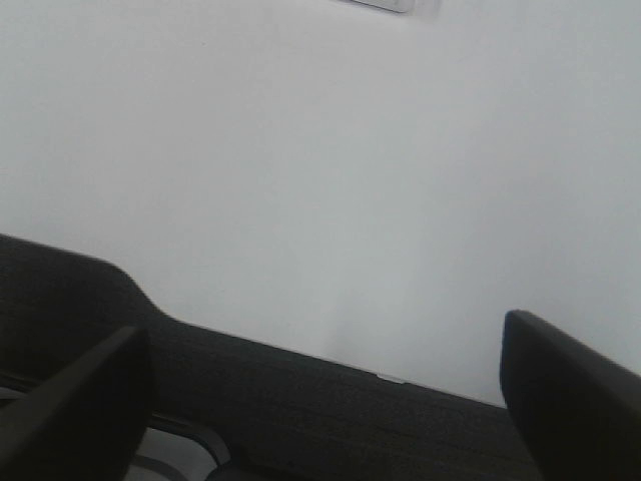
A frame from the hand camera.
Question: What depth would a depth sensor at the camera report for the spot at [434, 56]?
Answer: 37.0 centimetres

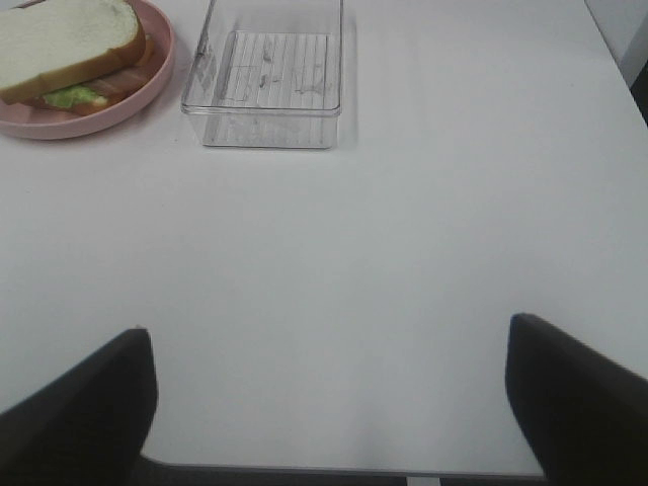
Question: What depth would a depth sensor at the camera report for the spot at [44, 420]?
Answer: 8.0 centimetres

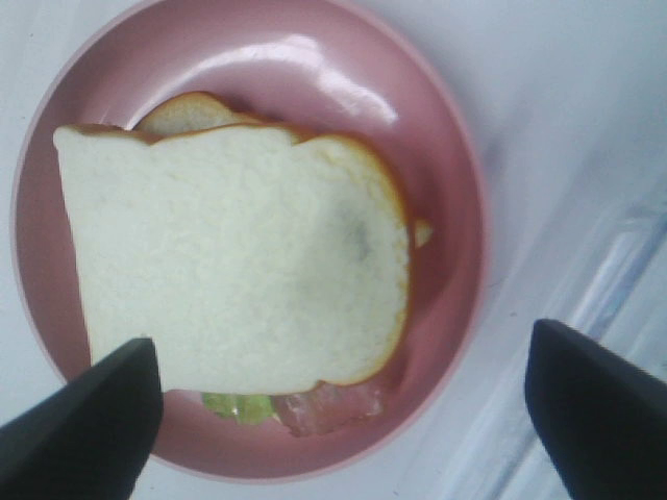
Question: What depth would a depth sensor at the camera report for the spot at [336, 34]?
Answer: 21.5 centimetres

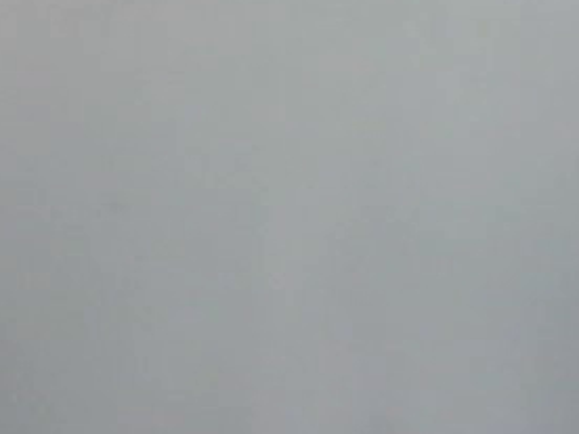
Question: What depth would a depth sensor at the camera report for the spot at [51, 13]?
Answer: 41.2 centimetres

